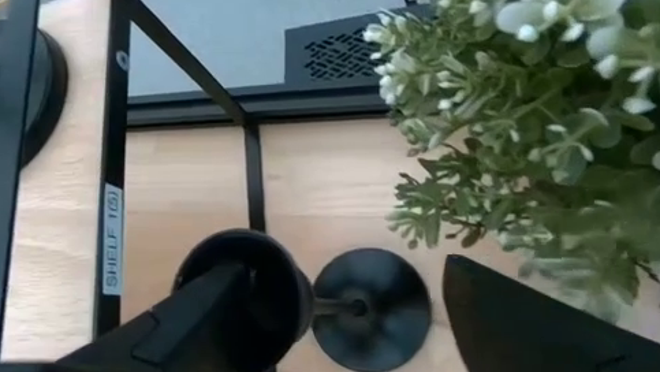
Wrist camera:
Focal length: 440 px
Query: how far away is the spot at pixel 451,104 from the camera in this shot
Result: 110 millimeters
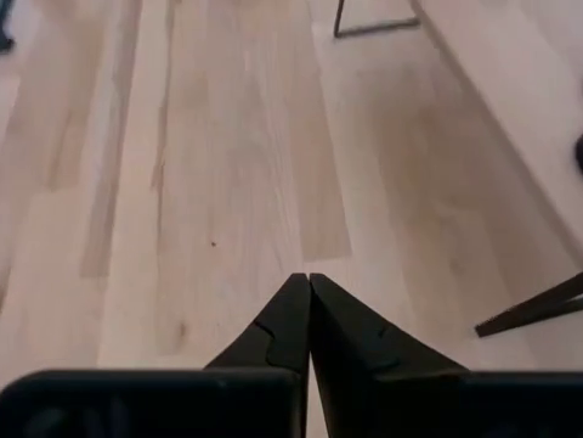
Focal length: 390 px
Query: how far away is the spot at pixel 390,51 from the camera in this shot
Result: 526 millimeters
